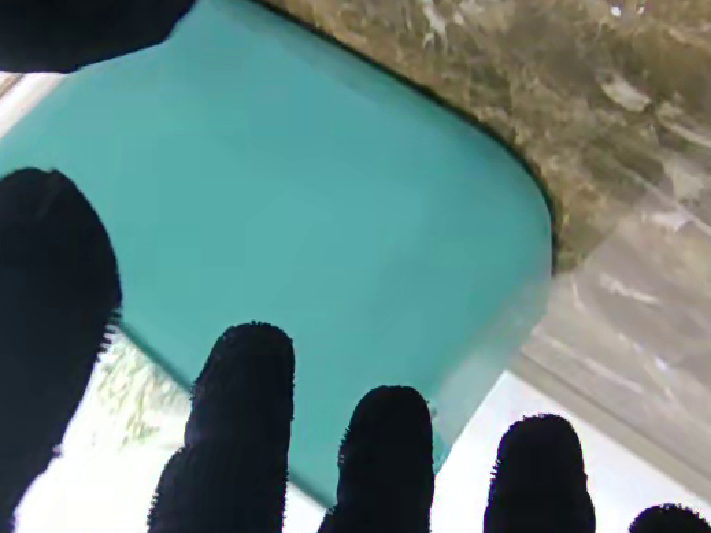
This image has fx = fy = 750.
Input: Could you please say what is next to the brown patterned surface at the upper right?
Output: A smooth teal item with a rounded corner is next to it.
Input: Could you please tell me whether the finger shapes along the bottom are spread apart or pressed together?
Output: Spread apart
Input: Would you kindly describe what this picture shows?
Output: It is a close-up of a smooth teal item with a rounded corner, with dark finger-like shapes in front of it and a brown, marble-patterned surface at the upper right.
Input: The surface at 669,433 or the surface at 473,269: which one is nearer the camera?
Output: The surface at 473,269
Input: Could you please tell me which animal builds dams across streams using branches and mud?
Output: The beaver
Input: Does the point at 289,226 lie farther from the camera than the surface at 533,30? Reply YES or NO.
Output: YES
